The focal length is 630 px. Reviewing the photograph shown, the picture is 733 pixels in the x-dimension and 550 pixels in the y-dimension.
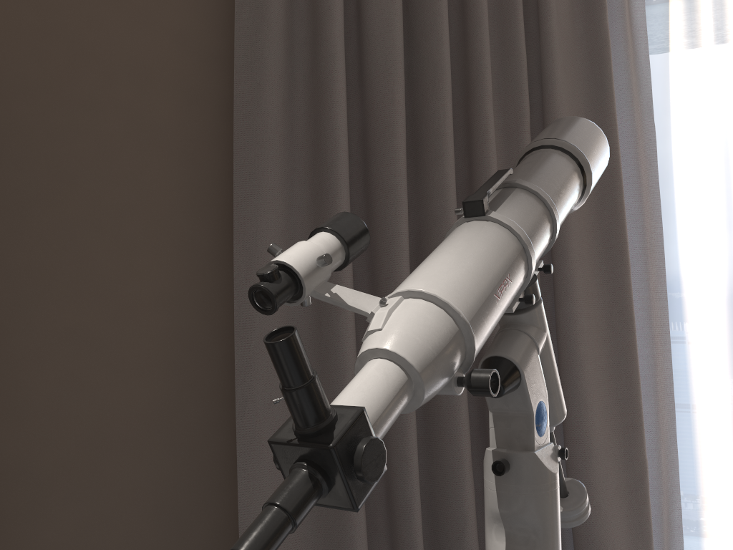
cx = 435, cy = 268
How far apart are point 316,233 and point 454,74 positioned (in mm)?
1024

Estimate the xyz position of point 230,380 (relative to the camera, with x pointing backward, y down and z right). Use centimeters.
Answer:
(-131, 23, -43)

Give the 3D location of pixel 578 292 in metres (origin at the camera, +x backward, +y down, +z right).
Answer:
(-1.40, 0.05, 0.32)

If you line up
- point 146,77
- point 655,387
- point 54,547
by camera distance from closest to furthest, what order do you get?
1. point 54,547
2. point 146,77
3. point 655,387

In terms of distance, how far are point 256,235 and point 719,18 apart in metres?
1.49

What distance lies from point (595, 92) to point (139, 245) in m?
1.09

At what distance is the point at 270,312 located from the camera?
1.65ft

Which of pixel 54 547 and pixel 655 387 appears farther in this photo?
pixel 655 387

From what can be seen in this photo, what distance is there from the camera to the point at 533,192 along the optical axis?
29.6 inches

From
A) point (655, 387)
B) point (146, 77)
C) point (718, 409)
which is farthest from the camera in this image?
point (718, 409)

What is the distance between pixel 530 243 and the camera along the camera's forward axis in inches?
26.6

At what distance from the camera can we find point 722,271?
70.9 inches

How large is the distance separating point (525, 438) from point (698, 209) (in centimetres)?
122

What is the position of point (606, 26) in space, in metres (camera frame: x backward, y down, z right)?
(-1.54, -0.59, 0.42)

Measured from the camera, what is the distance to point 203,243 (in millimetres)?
1319

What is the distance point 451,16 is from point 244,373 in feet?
3.11

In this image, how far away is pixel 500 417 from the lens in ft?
2.44

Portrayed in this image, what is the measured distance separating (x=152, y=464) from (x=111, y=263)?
0.41 m

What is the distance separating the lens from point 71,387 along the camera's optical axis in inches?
47.6

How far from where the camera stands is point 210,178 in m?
1.34

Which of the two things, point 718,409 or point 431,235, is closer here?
point 431,235

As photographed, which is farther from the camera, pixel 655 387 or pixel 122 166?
pixel 655 387

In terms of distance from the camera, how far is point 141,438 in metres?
1.25
